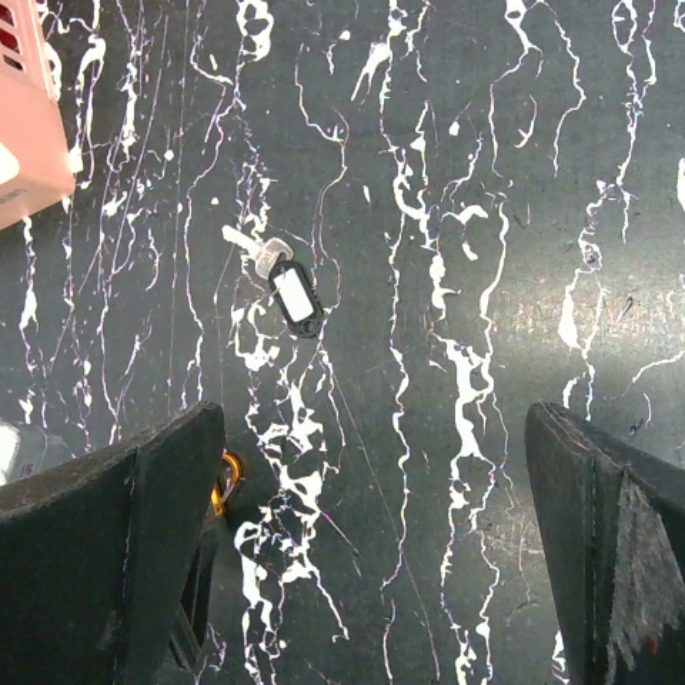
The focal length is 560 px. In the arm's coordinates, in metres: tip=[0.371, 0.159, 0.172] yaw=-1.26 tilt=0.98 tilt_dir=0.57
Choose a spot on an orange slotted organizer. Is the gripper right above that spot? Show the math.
Orange slotted organizer: at (0, 70)
Where the gripper would land: (485, 393)
Error right in the image: about -0.301 m
Error up in the image: about 0.204 m
Image right, in the arm's axes = (cos(yaw), sin(yaw)) = (cos(-1.26), sin(-1.26)) = (0.306, -0.952)
Image up, in the arm's axes = (-sin(yaw), cos(yaw)) = (0.952, 0.306)
Move = error right * image right + error up * image up = -0.301 * (0.306, -0.952) + 0.204 * (0.952, 0.306) = (0.102, 0.349) m
New position = tip + move = (0.371, 0.159) + (0.102, 0.349) = (0.473, 0.508) m
Length of the move = sqrt(0.102^2 + 0.349^2) = 0.364 m
Lined up (within 0.02 m)? 0.364 >= 0.02, so no
